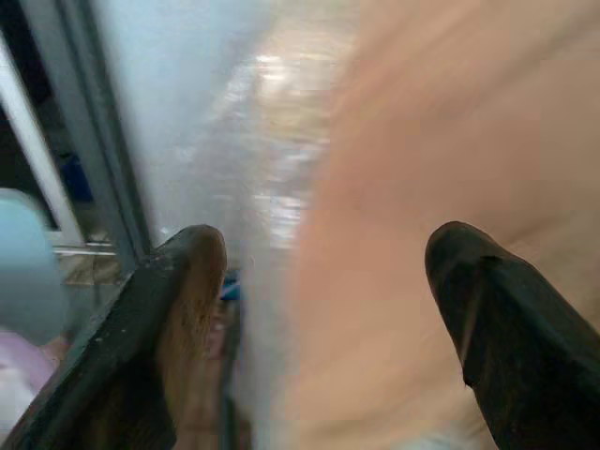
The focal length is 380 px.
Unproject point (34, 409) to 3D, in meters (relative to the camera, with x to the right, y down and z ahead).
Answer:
(-0.038, 0.026, 0.054)

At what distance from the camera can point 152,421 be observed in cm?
6.1

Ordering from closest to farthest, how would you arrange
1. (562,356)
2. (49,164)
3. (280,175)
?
(562,356)
(280,175)
(49,164)

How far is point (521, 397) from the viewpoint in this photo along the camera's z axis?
6.3 cm

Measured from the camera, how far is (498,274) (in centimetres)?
7.0

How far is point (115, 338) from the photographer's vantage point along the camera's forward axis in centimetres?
5.7

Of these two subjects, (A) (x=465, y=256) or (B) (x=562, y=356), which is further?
(A) (x=465, y=256)

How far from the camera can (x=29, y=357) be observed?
28.6 centimetres

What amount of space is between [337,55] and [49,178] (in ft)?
3.130

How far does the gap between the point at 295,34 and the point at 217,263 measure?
0.377 feet

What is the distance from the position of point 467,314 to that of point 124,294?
2.64 inches

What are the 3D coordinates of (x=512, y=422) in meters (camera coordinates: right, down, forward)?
(0.037, 0.034, 0.066)

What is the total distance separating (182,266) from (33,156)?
99.7cm

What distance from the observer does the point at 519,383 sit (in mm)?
64

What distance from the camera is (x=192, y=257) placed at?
0.258 feet

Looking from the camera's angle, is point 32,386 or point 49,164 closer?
point 32,386

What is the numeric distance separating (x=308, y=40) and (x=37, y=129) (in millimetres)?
897

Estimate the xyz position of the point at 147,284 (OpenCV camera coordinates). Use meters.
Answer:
(-0.027, 0.010, 0.067)

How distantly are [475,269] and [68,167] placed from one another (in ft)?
3.300

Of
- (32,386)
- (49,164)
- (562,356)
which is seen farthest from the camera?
(49,164)

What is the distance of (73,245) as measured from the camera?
1.005 m

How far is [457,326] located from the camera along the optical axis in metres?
0.084

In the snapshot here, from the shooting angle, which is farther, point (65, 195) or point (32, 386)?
point (65, 195)
